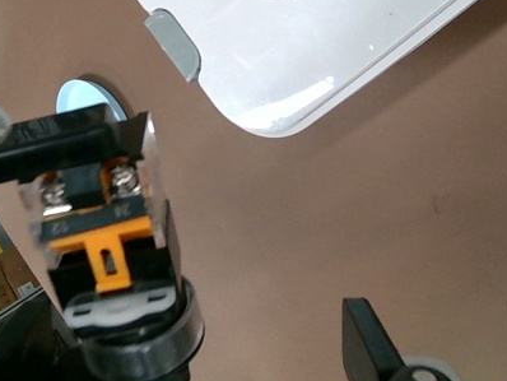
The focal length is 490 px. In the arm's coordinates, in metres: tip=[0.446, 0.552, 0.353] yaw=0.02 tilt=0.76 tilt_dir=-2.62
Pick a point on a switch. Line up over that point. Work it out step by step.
Switch: pixel (106, 217)
Where the gripper would land: (197, 308)
Offset right in the image ~ -0.013 m
Offset up in the image ~ 0.043 m
Image right, in the arm's axes = (cos(yaw), sin(yaw)) = (cos(0.02), sin(0.02)) = (1.000, 0.020)
Image up, in the arm's axes = (-sin(yaw), cos(yaw)) = (-0.020, 1.000)
Move = offset right * image right + offset up * image up = -0.013 * (1.000, 0.020) + 0.043 * (-0.020, 1.000) = (-0.014, 0.043) m
Target = tip + move = (0.446, 0.552) + (-0.014, 0.043) = (0.432, 0.595) m
Length of the move = sqrt((-0.014)**2 + 0.043**2) = 0.045 m
Lined up to begin with (within 0.02 m)? 0.045 >= 0.02, so no
